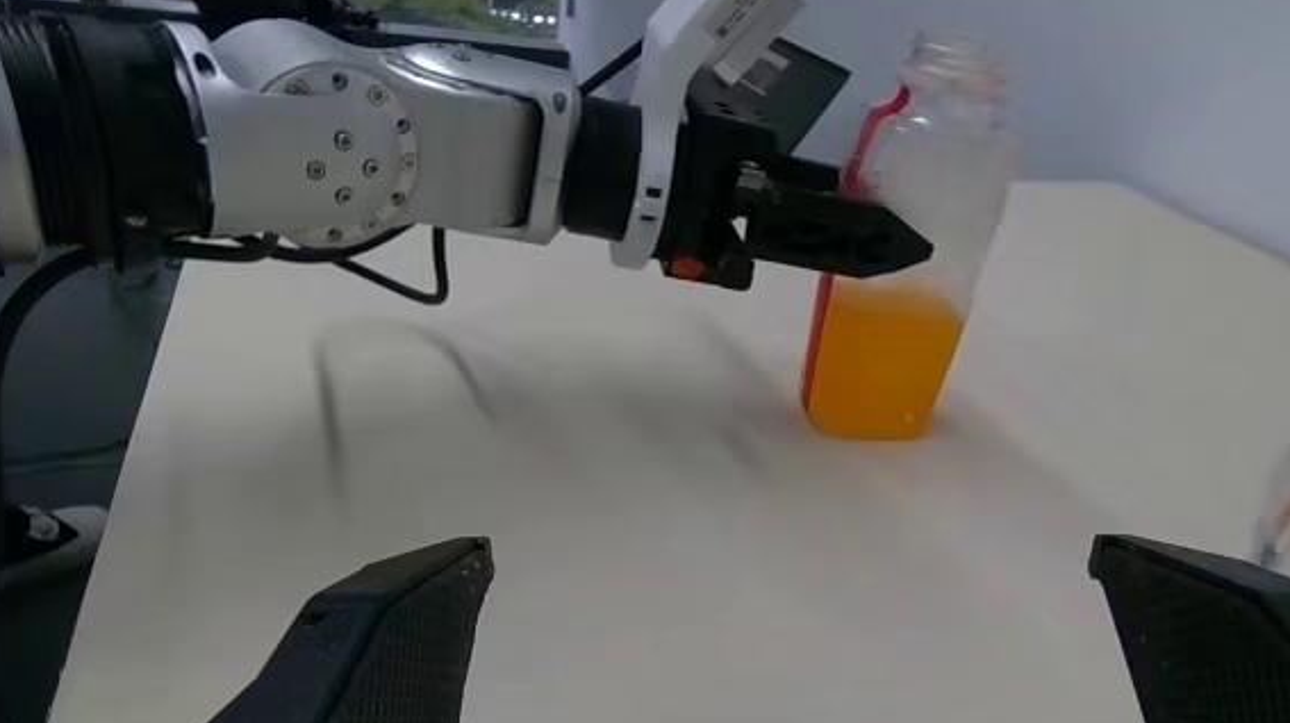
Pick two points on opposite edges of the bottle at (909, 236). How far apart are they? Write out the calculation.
True size ≈ 16.1 cm
Opposite edges: (842, 437), (974, 42)
Size in the image = √((974 − 842)² + (437 − 42)²) = 416 px
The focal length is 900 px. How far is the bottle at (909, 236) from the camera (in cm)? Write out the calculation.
Depth = focal length × true size ÷ size in the image = 900 × 16.1 ÷ 416 = 34.8 cm
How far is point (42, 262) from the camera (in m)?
0.26
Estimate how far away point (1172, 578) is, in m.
0.09
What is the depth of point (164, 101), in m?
0.25
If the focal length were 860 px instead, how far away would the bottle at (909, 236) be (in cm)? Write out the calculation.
Depth = focal length × true size ÷ size in the image = 860 × 16.1 ÷ 416 = 33.3 cm
